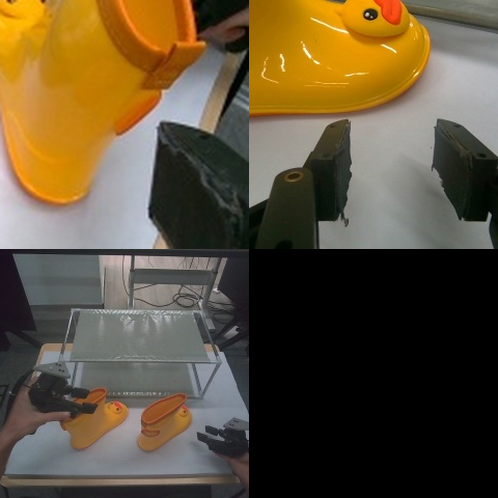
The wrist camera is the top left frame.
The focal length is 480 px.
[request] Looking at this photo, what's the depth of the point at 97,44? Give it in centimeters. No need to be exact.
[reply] 25 cm
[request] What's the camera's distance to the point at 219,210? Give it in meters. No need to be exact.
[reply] 0.08 m
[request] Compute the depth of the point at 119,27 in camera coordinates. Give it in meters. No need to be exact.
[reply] 0.23 m
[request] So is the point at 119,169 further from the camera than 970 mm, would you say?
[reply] No
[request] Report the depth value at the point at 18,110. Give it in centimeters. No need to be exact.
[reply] 35 cm
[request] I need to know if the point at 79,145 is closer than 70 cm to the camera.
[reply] Yes
